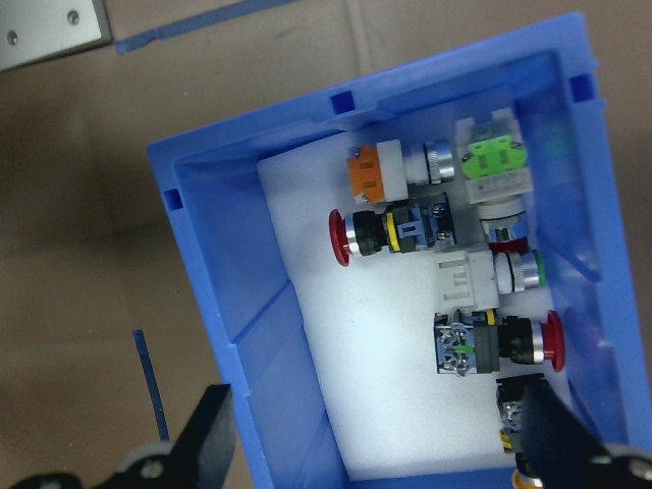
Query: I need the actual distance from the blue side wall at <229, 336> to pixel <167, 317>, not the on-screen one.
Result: Around 176 millimeters, point to point.
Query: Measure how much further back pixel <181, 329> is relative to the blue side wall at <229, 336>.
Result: Something like 152 millimeters.
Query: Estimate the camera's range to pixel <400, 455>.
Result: 355 millimeters from the camera.
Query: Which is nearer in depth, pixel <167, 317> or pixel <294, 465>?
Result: Pixel <294, 465>, it seems.
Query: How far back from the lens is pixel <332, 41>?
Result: About 325 millimeters from the camera.
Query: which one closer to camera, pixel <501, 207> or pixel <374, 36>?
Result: Pixel <501, 207> is nearer the lens.
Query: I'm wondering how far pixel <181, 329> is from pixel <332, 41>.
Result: Best guess: 258 millimeters.
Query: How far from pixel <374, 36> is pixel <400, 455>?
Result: Best guess: 303 millimeters.
